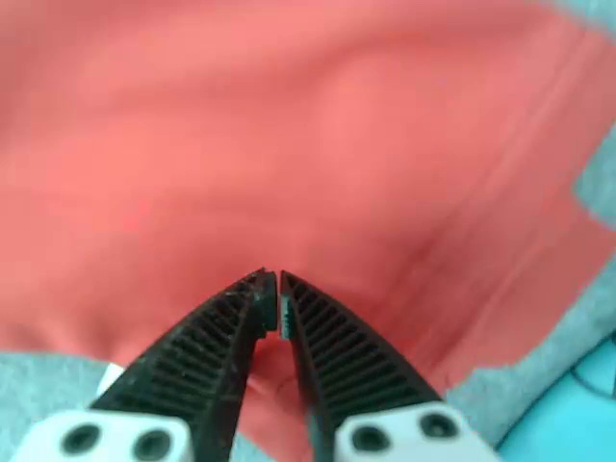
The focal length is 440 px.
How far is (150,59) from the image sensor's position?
0.407 ft

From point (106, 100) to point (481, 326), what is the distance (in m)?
0.14

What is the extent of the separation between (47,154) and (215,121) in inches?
2.15

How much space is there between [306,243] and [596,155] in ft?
0.30

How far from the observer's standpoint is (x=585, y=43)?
11.6cm

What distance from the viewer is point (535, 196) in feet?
0.44

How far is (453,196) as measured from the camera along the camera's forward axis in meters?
0.14

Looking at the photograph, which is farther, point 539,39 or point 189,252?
point 189,252

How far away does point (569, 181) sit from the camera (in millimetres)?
133

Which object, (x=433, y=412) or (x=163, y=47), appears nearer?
(x=433, y=412)

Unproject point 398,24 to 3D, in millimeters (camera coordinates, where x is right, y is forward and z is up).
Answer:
(25, 115, 52)

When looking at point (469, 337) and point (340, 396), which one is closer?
point (340, 396)

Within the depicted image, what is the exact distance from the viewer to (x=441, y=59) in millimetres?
120

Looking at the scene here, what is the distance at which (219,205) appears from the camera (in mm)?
140

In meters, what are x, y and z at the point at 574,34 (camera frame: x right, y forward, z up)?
(0.071, 0.115, 0.050)

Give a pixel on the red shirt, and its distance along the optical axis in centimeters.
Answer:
(290, 144), 13.1 centimeters

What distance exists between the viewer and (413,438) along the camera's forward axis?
7.3cm

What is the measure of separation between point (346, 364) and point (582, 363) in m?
0.12
